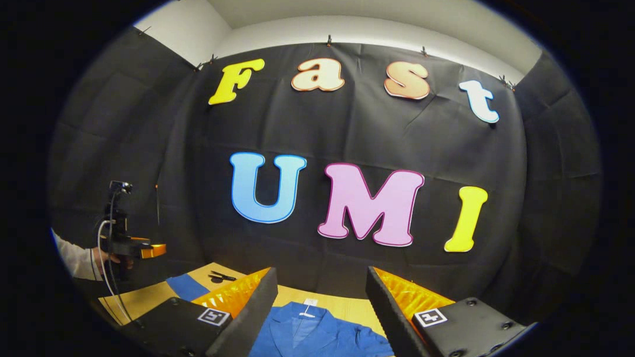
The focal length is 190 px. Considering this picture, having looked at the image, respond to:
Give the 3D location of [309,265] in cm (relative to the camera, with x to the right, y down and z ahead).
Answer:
(-3.3, 39.0, 66.1)

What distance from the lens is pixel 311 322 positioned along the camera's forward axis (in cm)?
43.2

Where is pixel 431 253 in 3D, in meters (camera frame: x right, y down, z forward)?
(0.438, 0.320, 0.561)

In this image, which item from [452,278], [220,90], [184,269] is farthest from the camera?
[220,90]

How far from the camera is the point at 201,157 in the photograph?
0.79 metres

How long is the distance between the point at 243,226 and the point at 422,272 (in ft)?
2.55

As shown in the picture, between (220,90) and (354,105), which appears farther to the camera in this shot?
(220,90)

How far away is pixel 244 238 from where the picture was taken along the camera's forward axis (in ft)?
2.37

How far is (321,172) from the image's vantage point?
67.9 cm

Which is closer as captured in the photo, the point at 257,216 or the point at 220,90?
the point at 257,216

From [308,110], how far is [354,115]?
0.18 m

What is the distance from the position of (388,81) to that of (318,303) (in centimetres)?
107.5

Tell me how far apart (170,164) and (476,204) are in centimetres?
150.8

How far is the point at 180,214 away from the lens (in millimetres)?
764

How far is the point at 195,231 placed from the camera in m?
0.76

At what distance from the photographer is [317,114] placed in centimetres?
70.3

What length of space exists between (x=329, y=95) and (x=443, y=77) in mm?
570

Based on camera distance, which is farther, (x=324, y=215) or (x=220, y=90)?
(x=220, y=90)

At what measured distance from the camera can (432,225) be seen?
22.44 inches

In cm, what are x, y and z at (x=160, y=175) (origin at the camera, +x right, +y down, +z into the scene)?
(-92.7, -4.0, 80.6)

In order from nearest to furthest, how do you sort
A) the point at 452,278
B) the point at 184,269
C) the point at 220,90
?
the point at 452,278
the point at 184,269
the point at 220,90

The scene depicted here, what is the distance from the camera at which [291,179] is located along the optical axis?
2.280 feet

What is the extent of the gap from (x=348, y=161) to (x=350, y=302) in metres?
0.64
